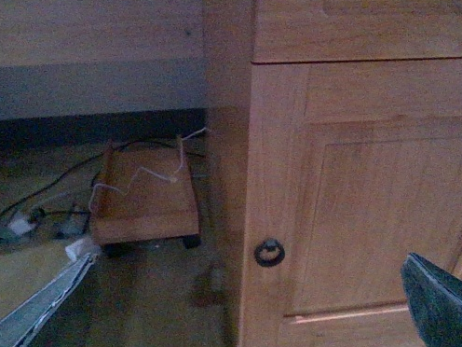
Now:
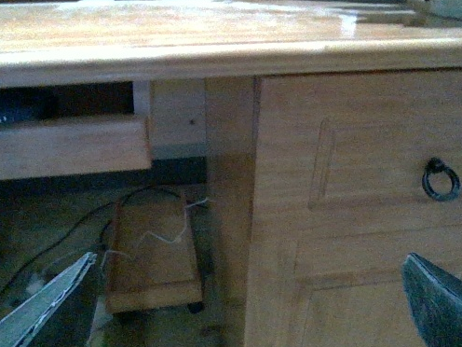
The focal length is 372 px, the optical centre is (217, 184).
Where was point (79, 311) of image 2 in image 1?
on the gripper
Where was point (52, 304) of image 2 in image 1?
on the gripper
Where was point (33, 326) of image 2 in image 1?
on the gripper
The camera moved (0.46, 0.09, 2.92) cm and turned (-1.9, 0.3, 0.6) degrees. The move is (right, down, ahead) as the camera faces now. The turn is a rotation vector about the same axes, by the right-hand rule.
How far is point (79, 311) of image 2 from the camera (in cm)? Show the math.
Same point in image 1: it moves with the camera, so can't triangulate
Estimated depth ~ 8.7 cm
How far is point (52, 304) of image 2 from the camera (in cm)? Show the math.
Same point in image 1: it moves with the camera, so can't triangulate
Estimated depth ~ 7.7 cm
